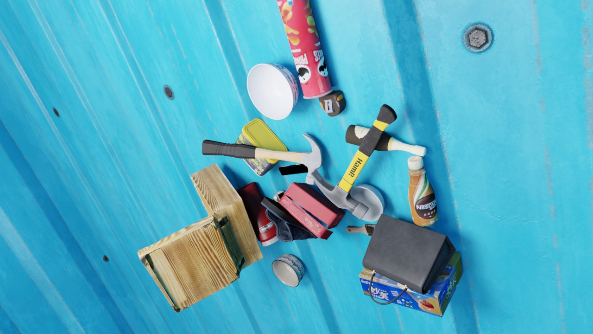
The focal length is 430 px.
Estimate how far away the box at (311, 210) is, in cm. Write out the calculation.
Edge pixels: (286, 189), (335, 227)
Real size across the line of sight ≈ 16.8 cm
Size in the image = √((335 − 286)² + (227 − 189)²) = 62 px
Distance from the camera = focal length × real size ÷ size in the image = 430 × 16.8 ÷ 62 = 116.5 cm
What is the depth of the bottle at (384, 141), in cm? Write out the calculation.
Edge pixels: (346, 132), (426, 152)
Real size across the line of sight ≈ 18.7 cm
Size in the image = √((426 − 346)² + (152 − 132)²) = 82 px
Distance from the camera = focal length × real size ÷ size in the image = 430 × 18.7 ÷ 82 = 98.1 cm
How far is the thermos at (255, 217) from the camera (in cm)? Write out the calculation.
Edge pixels: (246, 184), (272, 244)
Real size across the line of sight ≈ 21.1 cm
Size in the image = √((272 − 246)² + (244 − 184)²) = 65 px
Distance from the camera = focal length × real size ÷ size in the image = 430 × 21.1 ÷ 65 = 139.6 cm
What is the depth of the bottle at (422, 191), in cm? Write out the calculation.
Edge pixels: (414, 155), (427, 226)
Real size across the line of sight ≈ 16.4 cm
Size in the image = √((427 − 414)² + (226 − 155)²) = 72 px
Distance from the camera = focal length × real size ÷ size in the image = 430 × 16.4 ÷ 72 = 97.9 cm
